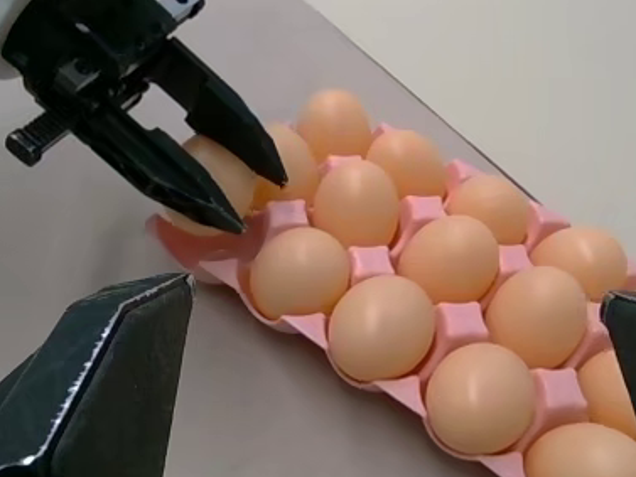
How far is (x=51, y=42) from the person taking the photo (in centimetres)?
23.6

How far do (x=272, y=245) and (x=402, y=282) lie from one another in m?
0.06

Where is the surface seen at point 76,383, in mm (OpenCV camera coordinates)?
(-23, 14, 65)

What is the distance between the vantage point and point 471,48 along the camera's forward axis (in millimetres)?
490

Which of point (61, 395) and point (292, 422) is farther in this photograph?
point (292, 422)

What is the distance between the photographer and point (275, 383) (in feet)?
0.90

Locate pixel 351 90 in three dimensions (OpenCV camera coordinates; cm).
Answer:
(2.2, -9.6, 43.6)

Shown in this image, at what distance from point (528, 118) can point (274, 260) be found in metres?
0.25

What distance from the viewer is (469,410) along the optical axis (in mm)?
226

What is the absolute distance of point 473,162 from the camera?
1.315 feet

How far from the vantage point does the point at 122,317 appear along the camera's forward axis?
0.247ft

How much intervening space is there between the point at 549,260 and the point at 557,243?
0.01 m

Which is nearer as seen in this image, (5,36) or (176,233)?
(5,36)

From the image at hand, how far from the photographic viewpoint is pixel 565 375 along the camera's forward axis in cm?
25.0

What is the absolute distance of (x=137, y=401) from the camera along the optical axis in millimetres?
77

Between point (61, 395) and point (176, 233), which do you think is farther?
point (176, 233)

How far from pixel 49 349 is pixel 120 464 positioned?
0.01 metres

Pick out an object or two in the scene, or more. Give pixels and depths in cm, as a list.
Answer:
- egg carton (404,219): 30.4 cm
